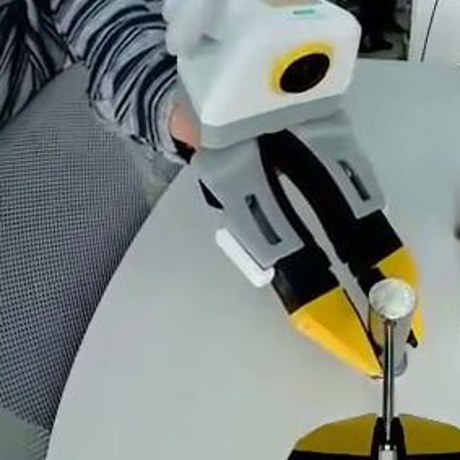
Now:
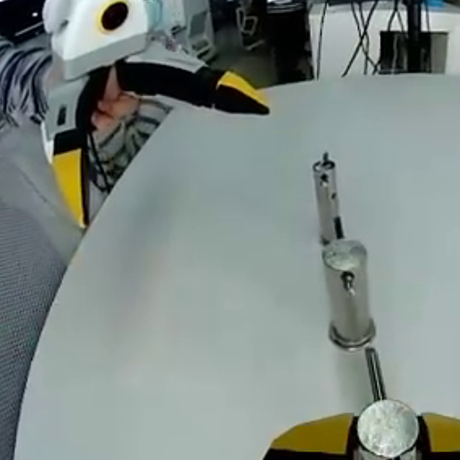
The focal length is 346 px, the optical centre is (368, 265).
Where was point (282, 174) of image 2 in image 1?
[406, 157]
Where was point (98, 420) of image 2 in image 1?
[186, 375]
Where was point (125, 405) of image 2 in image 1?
[224, 365]
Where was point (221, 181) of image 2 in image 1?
hidden
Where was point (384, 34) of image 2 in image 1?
out of view
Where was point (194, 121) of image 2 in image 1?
hidden
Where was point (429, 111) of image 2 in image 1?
out of view
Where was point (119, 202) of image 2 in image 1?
hidden
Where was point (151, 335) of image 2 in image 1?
[262, 296]
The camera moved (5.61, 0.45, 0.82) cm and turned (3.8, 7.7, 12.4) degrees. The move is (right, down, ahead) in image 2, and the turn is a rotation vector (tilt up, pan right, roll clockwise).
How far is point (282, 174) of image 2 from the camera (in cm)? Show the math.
Match in image 1: (406, 157)
Lens distortion: too large to triangulate
Depth by eye ≈ 31.9 cm
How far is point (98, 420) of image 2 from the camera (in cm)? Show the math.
Match in image 1: (186, 375)
Lens distortion: too large to triangulate
Depth by eye ≈ 15.1 cm
